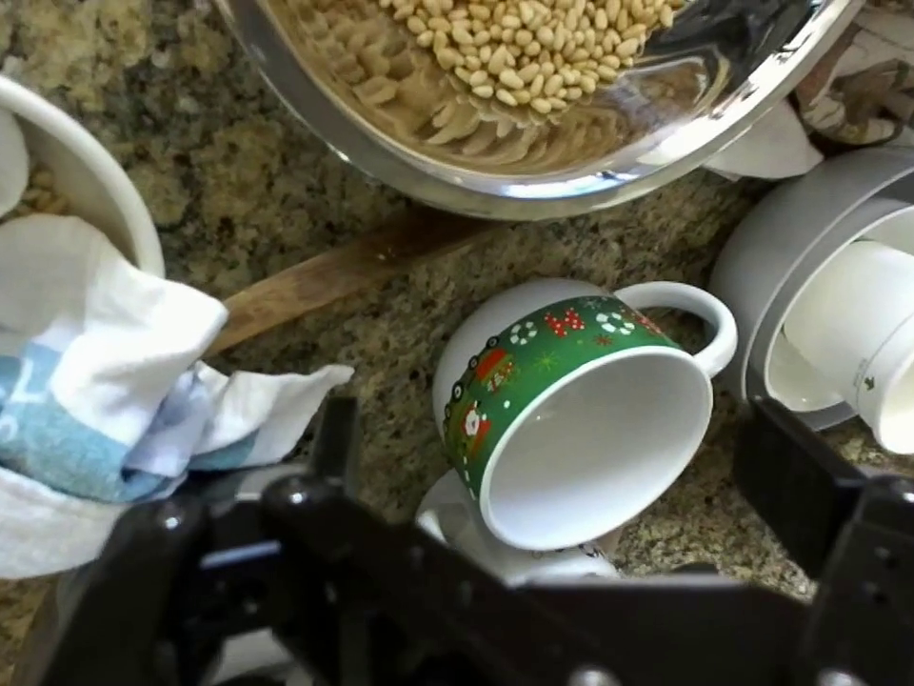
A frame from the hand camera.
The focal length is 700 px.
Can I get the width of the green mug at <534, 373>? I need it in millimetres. approximately 128 millimetres
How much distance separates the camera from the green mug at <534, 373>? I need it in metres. approximately 0.279 metres
